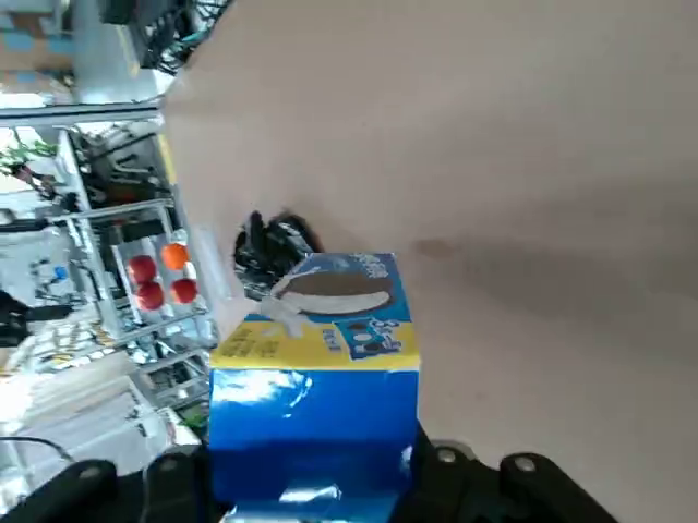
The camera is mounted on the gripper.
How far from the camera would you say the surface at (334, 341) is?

13.1 centimeters.

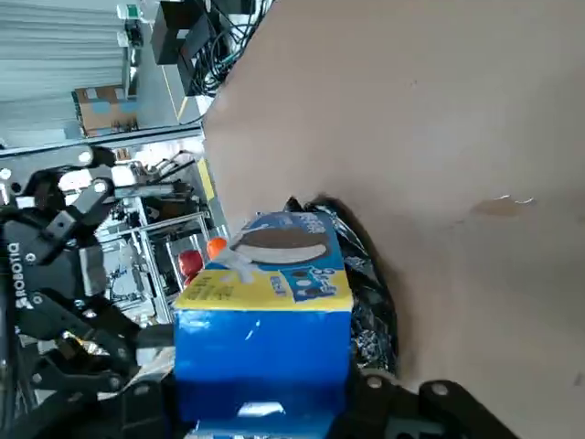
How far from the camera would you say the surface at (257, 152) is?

93.8 centimeters.

